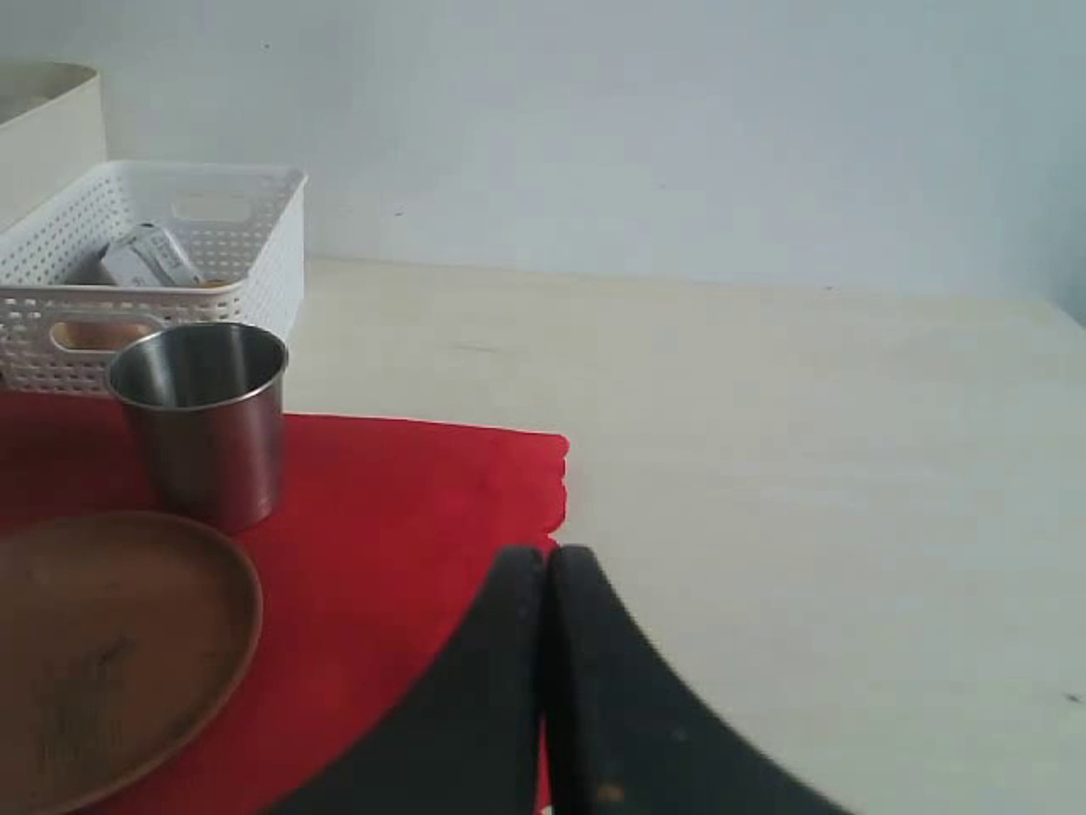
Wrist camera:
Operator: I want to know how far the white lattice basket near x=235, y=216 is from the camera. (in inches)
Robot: 24.7 inches from the camera.
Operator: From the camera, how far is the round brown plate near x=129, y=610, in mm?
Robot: I'd say 347 millimeters.
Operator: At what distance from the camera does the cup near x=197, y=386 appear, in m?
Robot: The depth is 0.417 meters.
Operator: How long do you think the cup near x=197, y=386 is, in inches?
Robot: Roughly 3.6 inches at its longest.
